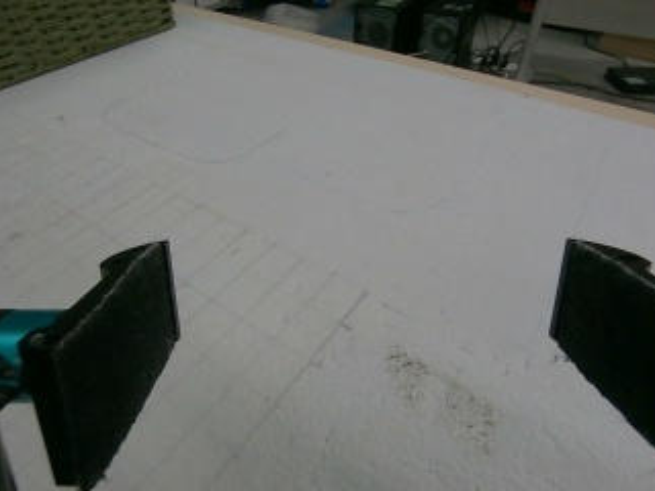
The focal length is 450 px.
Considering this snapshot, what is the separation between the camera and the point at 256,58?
434mm

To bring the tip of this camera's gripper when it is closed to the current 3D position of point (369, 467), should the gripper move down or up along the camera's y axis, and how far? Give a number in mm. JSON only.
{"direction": "down", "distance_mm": 70}

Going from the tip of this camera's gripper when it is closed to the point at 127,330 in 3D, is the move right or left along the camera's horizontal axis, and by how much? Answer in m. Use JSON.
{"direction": "left", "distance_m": 0.041}

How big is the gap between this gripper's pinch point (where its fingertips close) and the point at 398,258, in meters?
0.12

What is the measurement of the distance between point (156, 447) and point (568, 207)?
0.25m

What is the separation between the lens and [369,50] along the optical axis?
1.499 feet

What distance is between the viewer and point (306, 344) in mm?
195

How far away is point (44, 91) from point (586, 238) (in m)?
0.43

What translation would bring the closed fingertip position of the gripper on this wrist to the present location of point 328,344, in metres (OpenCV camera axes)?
(-0.006, 0.035, 0.082)

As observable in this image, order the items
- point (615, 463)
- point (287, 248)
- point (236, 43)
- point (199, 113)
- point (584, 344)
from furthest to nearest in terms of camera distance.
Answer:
point (236, 43), point (199, 113), point (287, 248), point (615, 463), point (584, 344)

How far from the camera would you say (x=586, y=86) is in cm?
185.5

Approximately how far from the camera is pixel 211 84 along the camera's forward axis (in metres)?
0.39

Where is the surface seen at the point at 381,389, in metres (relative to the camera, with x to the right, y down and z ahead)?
(0.022, 0.058, 0.180)

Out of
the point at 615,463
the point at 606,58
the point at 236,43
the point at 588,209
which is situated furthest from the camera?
the point at 606,58

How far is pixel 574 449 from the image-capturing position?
0.16 m

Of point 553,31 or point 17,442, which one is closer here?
point 17,442

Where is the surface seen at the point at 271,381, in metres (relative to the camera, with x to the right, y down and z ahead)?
(-0.023, 0.056, 0.181)

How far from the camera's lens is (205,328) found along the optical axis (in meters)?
0.20

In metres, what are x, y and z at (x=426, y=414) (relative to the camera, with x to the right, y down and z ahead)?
(0.038, 0.065, 0.173)

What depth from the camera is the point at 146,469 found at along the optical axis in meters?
0.15

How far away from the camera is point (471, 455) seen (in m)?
0.16

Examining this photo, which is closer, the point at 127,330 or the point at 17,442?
the point at 127,330

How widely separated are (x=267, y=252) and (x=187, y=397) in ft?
0.28

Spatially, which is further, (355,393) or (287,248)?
(287,248)

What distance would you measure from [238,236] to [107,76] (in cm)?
26.9

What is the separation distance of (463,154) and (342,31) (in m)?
2.33

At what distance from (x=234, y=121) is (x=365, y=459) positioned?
0.27 metres
